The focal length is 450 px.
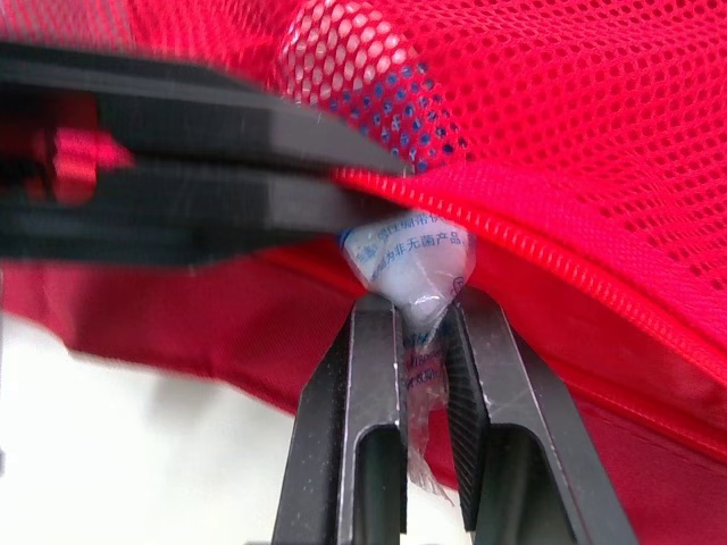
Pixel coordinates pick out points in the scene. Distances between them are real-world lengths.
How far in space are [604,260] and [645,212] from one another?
38 millimetres

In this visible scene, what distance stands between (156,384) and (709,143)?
0.165 metres

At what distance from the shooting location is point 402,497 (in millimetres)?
61

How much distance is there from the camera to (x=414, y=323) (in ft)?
0.254

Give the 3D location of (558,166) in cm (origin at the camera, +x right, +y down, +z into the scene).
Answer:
(4.4, -2.5, 10.2)

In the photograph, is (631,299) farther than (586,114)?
No

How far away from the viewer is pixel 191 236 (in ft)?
0.211

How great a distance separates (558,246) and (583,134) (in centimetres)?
4.6

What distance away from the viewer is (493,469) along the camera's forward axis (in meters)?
0.063

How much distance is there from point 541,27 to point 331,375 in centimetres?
9.3

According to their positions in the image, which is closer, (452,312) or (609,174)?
(452,312)

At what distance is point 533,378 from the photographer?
0.065 m

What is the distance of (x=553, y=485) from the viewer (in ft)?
0.178

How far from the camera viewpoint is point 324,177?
7.0cm

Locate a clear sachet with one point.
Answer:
[407,259]

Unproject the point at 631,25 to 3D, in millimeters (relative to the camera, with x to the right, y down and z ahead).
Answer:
(67, -63, 111)

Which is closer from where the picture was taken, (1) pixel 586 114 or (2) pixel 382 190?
(2) pixel 382 190

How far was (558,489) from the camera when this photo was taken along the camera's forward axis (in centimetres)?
5.3
